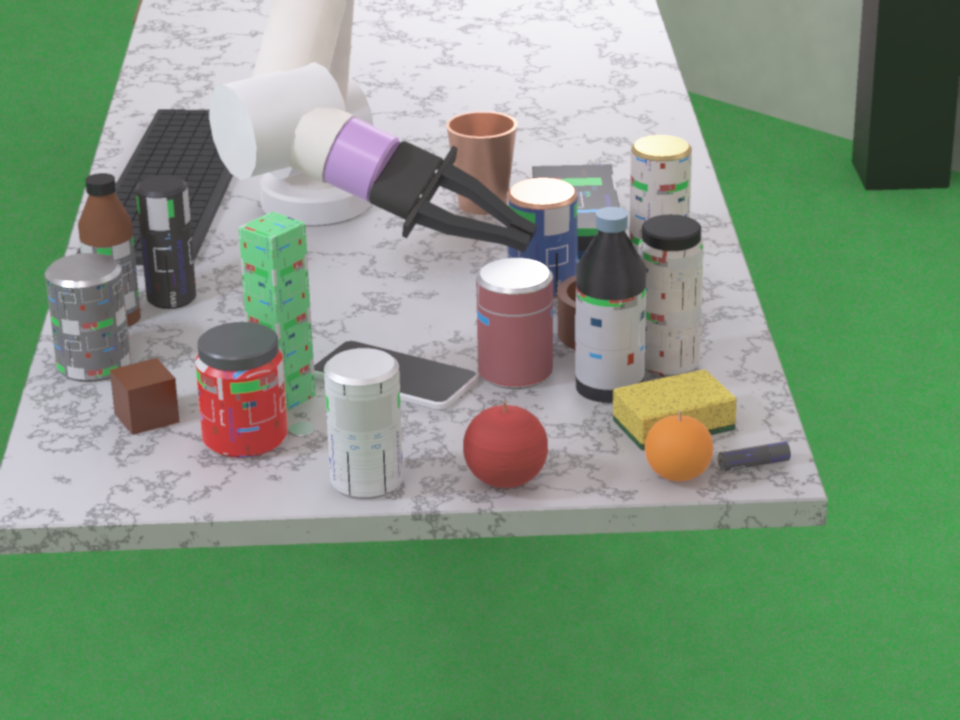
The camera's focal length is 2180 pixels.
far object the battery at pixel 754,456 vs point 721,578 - Point 721,578.
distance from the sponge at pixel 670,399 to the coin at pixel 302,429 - 0.35 m.
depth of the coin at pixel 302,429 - 2.06 m.
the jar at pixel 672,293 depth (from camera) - 2.09 m.
